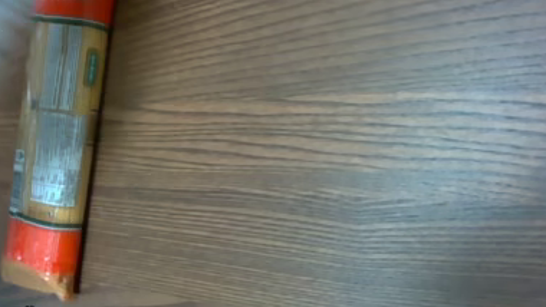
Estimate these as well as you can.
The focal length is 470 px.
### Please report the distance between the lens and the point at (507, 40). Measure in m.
0.299

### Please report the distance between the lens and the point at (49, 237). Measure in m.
0.402

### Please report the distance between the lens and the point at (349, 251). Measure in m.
0.330

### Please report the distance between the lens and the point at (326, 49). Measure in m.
0.346

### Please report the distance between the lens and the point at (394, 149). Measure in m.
0.322

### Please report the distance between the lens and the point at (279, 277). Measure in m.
0.349

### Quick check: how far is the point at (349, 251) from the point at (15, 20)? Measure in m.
0.415

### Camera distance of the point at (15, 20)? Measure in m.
0.482

